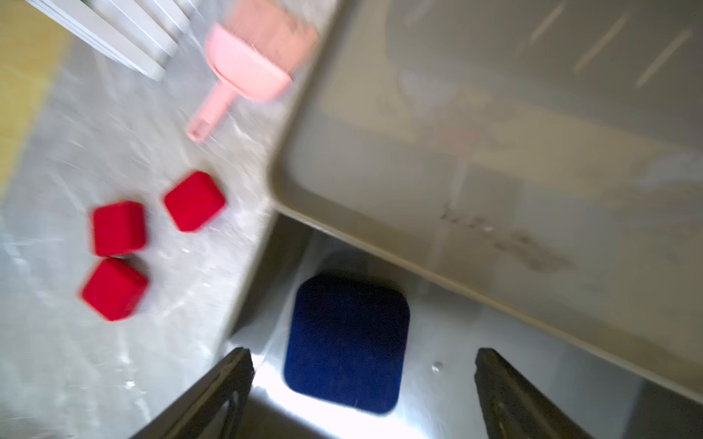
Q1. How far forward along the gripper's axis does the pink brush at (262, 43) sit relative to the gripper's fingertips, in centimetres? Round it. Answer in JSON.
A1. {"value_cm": 32}

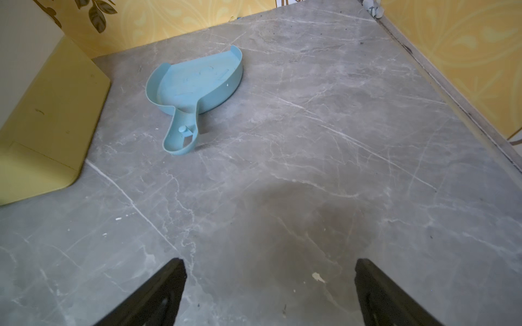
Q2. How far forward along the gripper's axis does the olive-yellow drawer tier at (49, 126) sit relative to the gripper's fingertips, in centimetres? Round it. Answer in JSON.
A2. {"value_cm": 14}

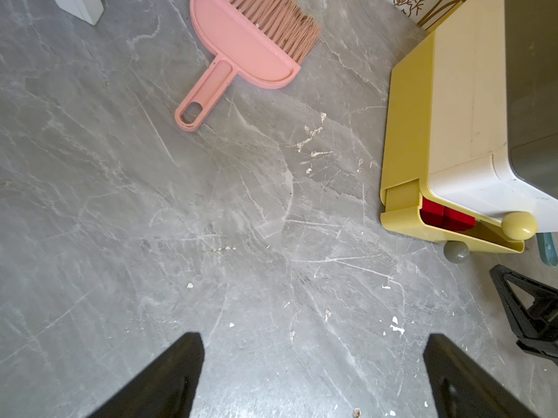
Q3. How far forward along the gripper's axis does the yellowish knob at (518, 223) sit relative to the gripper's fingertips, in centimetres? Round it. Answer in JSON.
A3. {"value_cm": 15}

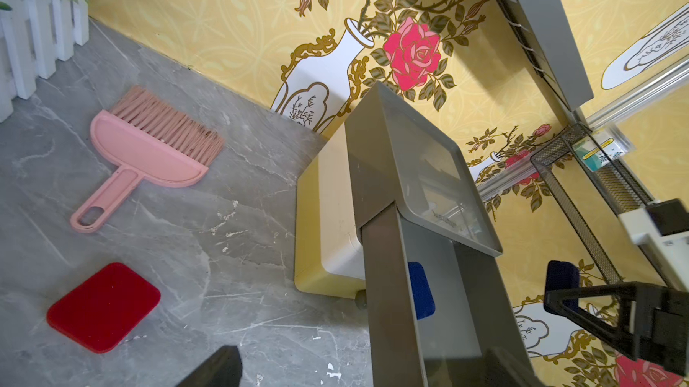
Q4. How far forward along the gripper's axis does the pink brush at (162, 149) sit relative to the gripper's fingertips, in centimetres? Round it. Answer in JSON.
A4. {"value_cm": 27}

